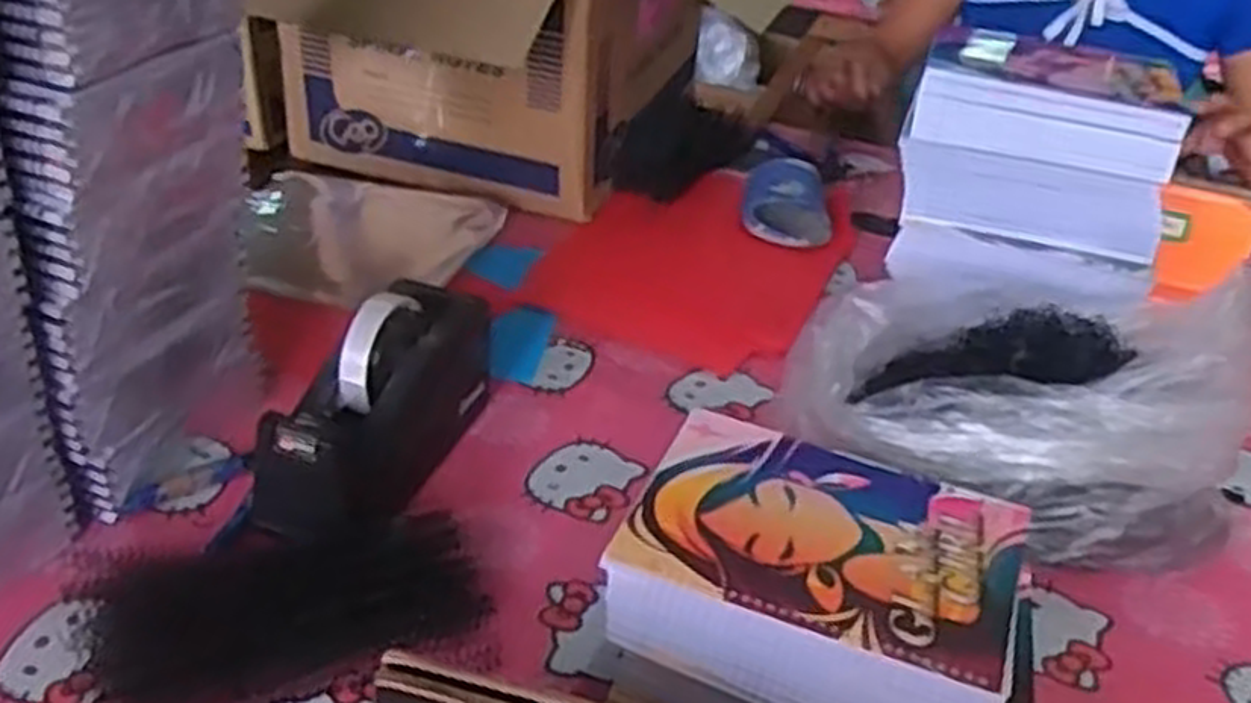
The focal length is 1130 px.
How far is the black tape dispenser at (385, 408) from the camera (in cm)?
75.1
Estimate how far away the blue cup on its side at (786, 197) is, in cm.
113.2
